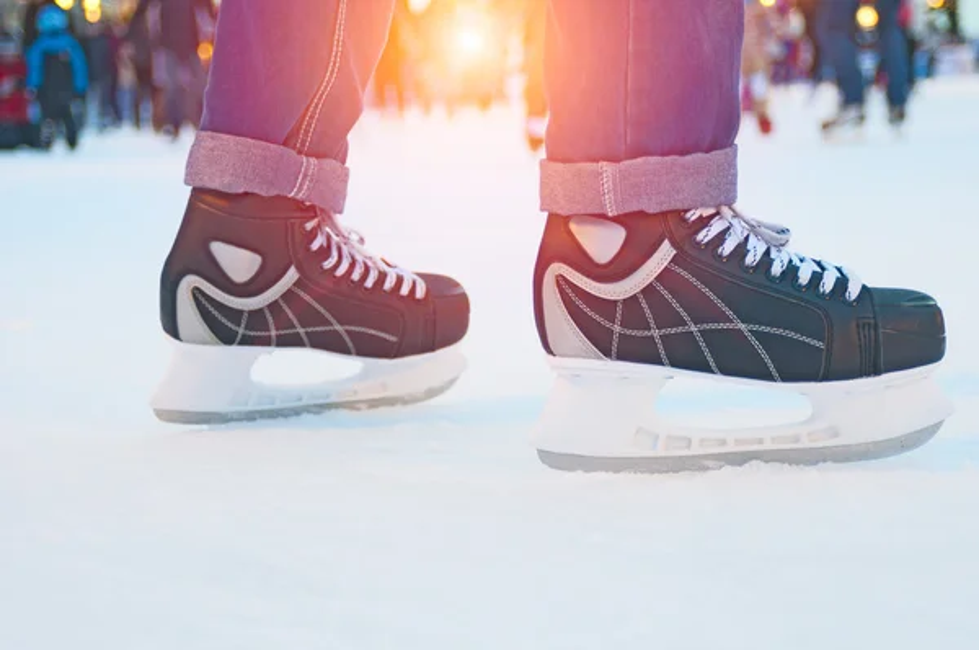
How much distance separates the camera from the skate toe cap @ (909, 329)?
1.41 m
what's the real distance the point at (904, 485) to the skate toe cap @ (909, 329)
0.13 m
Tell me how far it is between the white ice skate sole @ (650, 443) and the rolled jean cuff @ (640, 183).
0.19 m
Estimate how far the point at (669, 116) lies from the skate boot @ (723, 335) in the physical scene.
0.16 m
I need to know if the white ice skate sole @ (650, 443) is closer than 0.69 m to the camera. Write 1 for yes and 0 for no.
0
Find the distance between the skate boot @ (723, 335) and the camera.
1.41 m
